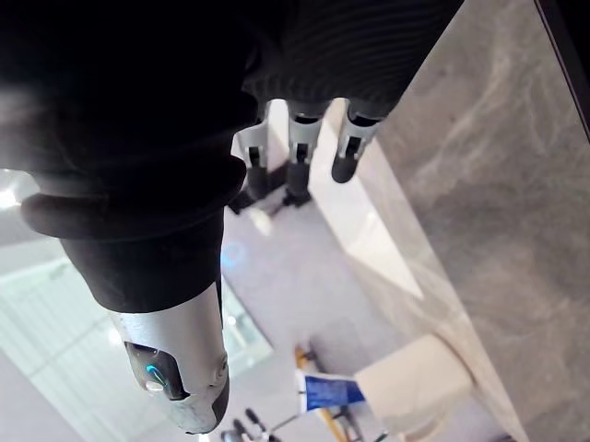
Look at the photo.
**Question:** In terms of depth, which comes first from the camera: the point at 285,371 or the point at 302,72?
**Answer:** The point at 302,72

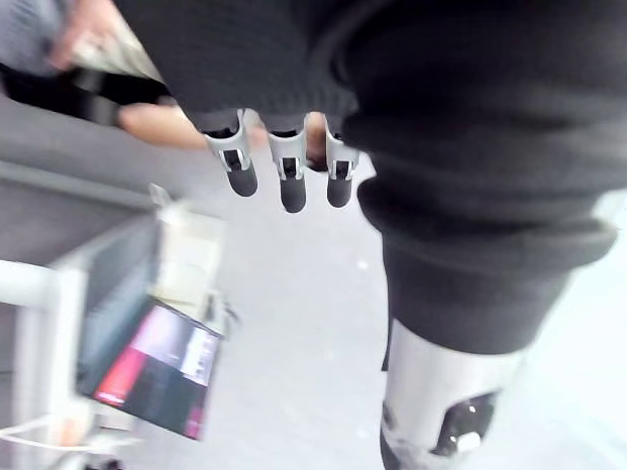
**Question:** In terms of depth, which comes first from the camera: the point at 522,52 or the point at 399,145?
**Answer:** The point at 522,52

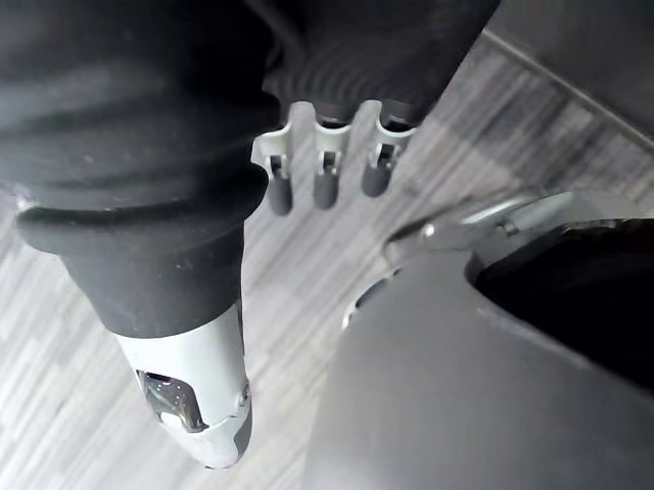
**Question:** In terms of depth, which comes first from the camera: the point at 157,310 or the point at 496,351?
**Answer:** The point at 157,310

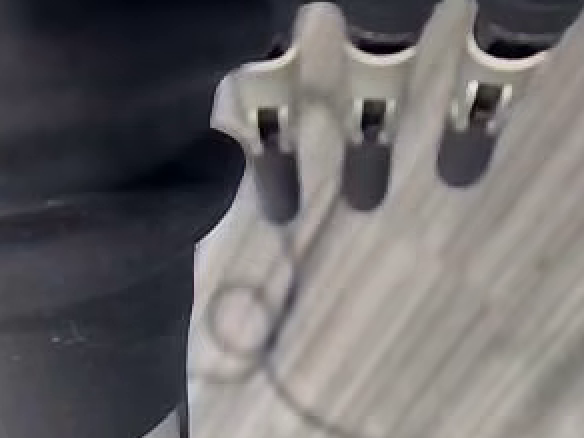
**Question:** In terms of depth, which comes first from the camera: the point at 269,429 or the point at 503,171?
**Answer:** The point at 503,171

